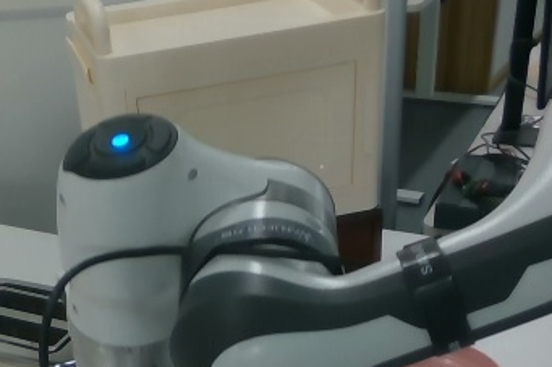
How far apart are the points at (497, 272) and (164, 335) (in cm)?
22.6
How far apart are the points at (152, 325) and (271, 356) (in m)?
0.131
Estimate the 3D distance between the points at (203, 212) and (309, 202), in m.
0.065
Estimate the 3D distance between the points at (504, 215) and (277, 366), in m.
0.141
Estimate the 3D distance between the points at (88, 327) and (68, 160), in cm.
11.6
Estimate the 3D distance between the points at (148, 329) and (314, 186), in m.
0.139
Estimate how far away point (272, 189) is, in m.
0.597
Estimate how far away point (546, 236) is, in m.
0.498
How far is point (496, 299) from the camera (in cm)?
51.6
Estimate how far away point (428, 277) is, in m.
0.509
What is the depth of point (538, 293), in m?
0.517
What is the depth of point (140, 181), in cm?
56.5
